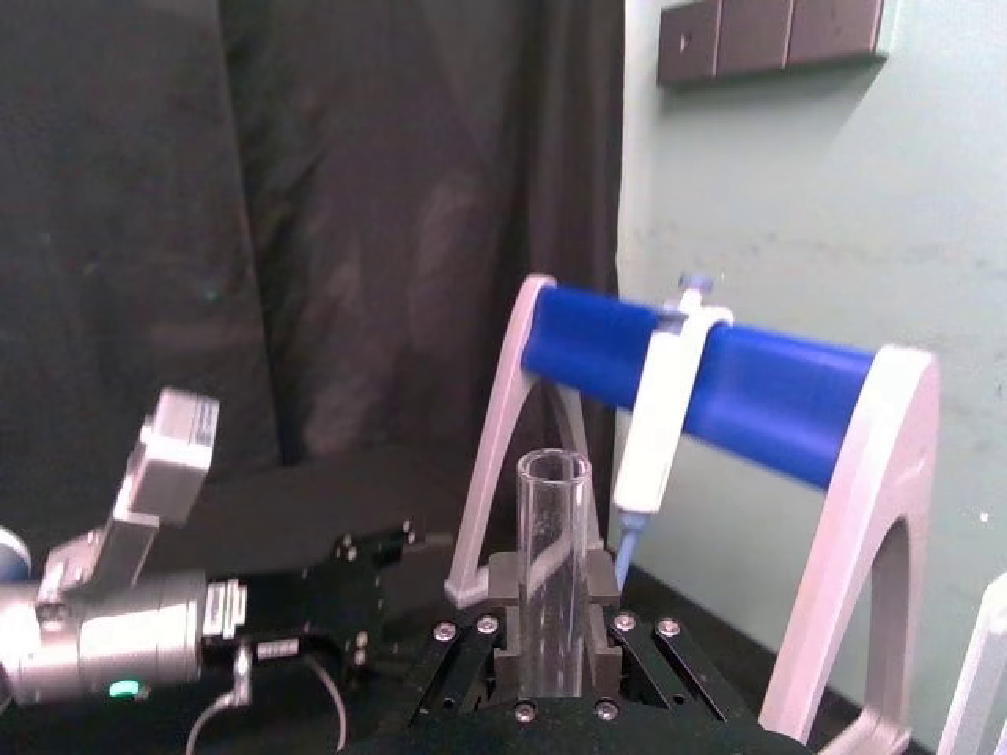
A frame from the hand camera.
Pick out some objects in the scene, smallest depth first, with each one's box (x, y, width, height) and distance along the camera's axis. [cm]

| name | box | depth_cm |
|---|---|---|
| white plastic stand | [760, 346, 179, 409] | 27.9 |
| white plastic stand | [445, 275, 158, 334] | 53.1 |
| black curtain | [0, 0, 623, 549] | 71.4 |

